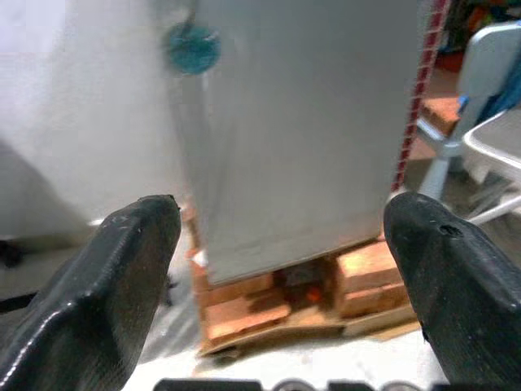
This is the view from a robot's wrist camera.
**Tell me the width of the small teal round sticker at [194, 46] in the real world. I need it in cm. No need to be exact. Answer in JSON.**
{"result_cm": 7}

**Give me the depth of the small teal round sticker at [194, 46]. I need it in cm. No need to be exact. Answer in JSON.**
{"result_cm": 46}

